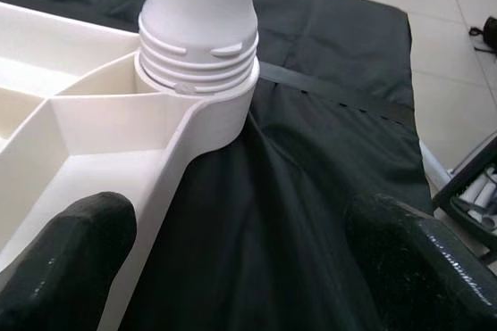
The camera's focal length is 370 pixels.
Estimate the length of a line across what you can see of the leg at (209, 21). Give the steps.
Physical span ≈ 6.4 cm
Endpoints: (138, 21), (256, 21)
Span in the image = 256 - 138 = 118 px
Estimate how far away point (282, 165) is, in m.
0.236
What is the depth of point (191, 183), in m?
0.220
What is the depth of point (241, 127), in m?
0.249
